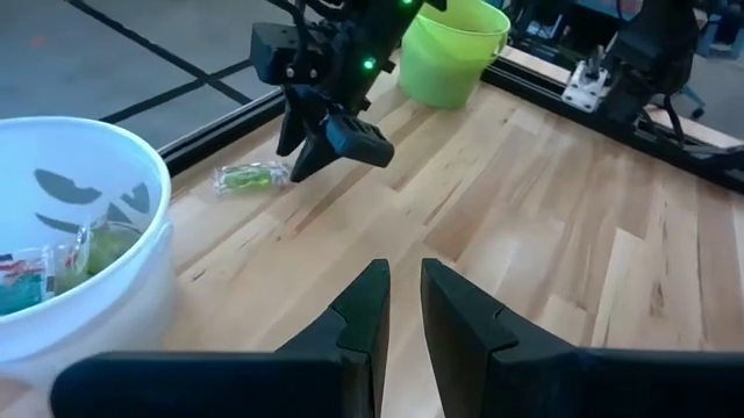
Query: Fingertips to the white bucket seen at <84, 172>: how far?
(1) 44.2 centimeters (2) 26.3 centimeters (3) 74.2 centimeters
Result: 2
